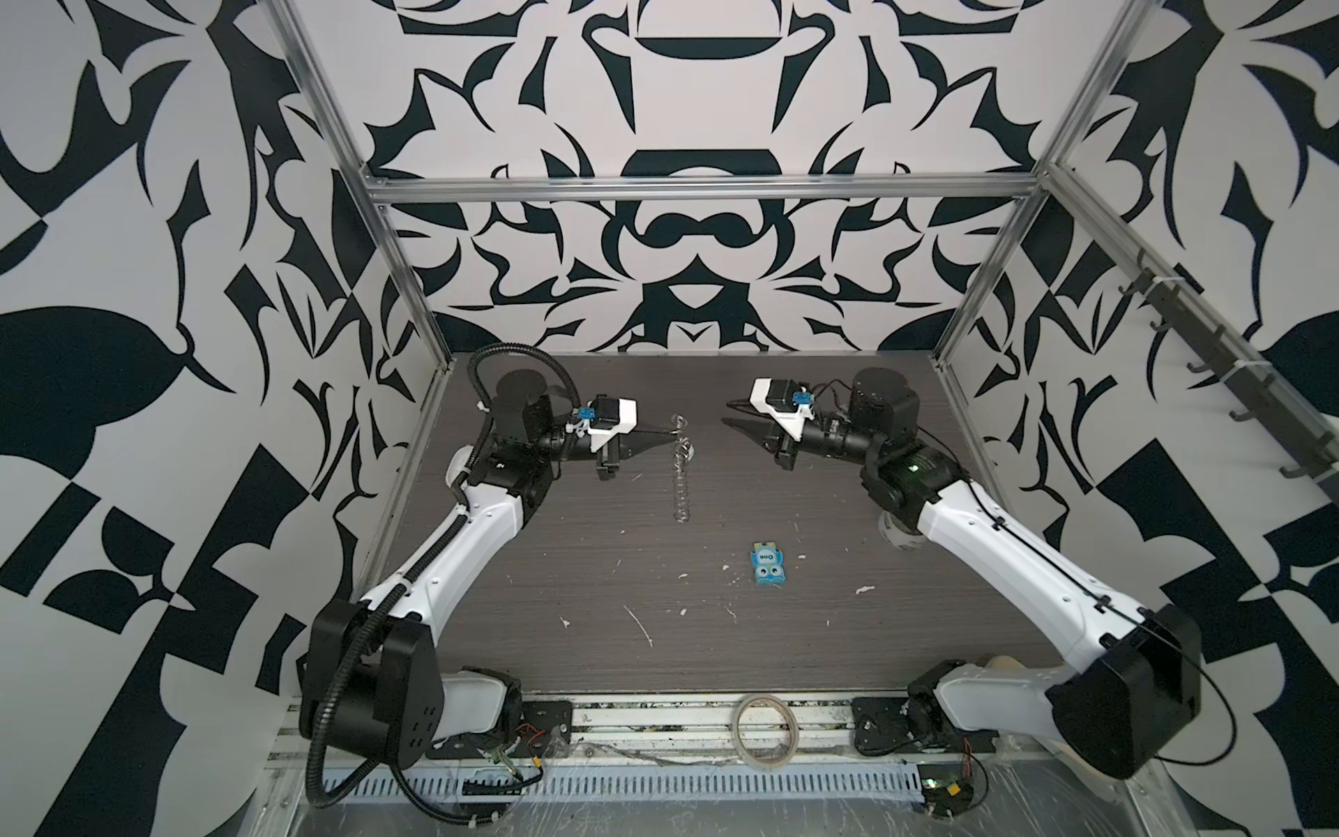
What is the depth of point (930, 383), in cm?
122.2
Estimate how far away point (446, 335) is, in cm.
122.2
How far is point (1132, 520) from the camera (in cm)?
76.9
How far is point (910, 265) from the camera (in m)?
1.091
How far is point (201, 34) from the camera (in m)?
0.631
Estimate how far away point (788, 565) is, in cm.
90.7
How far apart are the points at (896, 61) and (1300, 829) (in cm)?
107.0
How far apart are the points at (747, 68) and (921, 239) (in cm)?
49.0
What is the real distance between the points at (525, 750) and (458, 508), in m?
0.415
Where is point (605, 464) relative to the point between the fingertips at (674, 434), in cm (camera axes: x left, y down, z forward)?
8.3, 3.3, -5.1
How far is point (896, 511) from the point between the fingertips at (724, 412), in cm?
24.0
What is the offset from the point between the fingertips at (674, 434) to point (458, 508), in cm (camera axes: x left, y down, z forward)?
22.4, 6.9, -14.2
